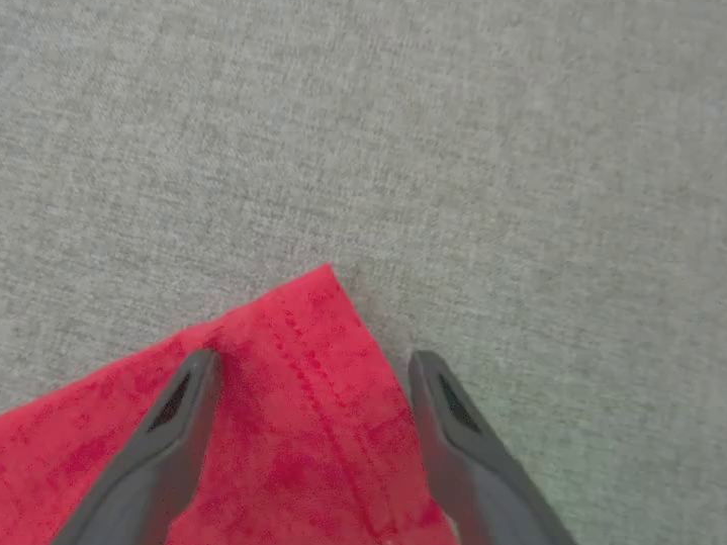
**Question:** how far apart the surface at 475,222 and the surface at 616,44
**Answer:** 0.068 meters or so.

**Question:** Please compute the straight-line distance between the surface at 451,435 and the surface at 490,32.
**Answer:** Around 0.109 meters.

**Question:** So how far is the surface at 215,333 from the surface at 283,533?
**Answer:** My estimate is 0.045 meters.

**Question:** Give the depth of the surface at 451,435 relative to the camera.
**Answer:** Its depth is about 0.083 meters.

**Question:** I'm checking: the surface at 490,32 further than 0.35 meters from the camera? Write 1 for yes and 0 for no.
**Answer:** 0

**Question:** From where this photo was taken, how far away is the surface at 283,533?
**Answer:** Roughly 0.101 meters.

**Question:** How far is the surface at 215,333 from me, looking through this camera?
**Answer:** 0.107 meters from the camera.

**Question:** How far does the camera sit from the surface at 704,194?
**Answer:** Looks like 0.136 meters.

